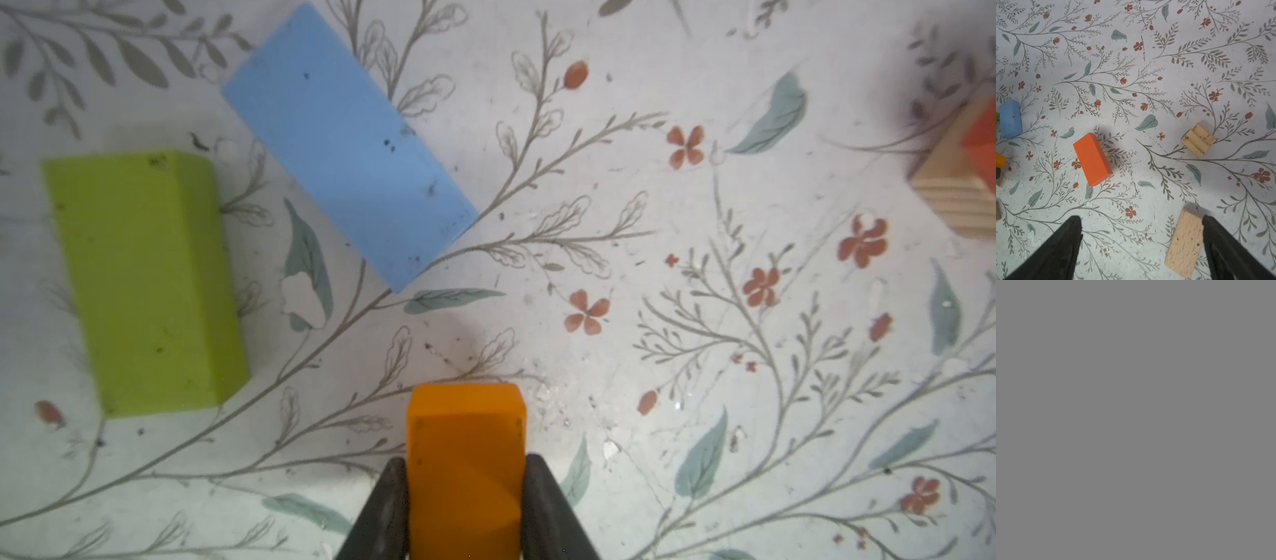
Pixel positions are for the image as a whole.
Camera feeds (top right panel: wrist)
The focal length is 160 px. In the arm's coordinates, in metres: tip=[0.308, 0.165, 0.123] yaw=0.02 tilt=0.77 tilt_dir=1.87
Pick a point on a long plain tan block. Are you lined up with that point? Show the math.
Long plain tan block: pixel (1185, 242)
Going straight down, the gripper lands at: (1163, 202)
Error right in the image ~ 0.024 m
Error up in the image ~ -0.036 m
Image right, in the arm's axes = (cos(yaw), sin(yaw)) = (cos(0.02), sin(0.02)) = (1.000, 0.020)
Image up, in the arm's axes = (-sin(yaw), cos(yaw)) = (-0.020, 1.000)
Move = error right * image right + error up * image up = 0.024 * (1.000, 0.020) + (-0.036) * (-0.020, 1.000) = (0.025, -0.036) m
Target = tip + move = (0.308, 0.165) + (0.025, -0.036) = (0.333, 0.129) m
Distance to move = sqrt(0.025**2 + (-0.036)**2) = 0.044 m
Lined up (within 0.02 m)? 0.044 >= 0.02, so no
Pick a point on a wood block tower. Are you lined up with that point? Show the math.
Wood block tower: pixel (1093, 159)
Going straight down, the gripper lands at: (1163, 202)
Error right in the image ~ -0.083 m
Error up in the image ~ 0.052 m
Image right, in the arm's axes = (cos(yaw), sin(yaw)) = (cos(0.02), sin(0.02)) = (1.000, 0.020)
Image up, in the arm's axes = (-sin(yaw), cos(yaw)) = (-0.020, 1.000)
Move = error right * image right + error up * image up = -0.083 * (1.000, 0.020) + 0.052 * (-0.020, 1.000) = (-0.084, 0.050) m
Target = tip + move = (0.308, 0.165) + (-0.084, 0.050) = (0.224, 0.215) m
Distance to move = sqrt((-0.084)**2 + 0.050**2) = 0.098 m
Lined up (within 0.02 m)? 0.098 >= 0.02, so no
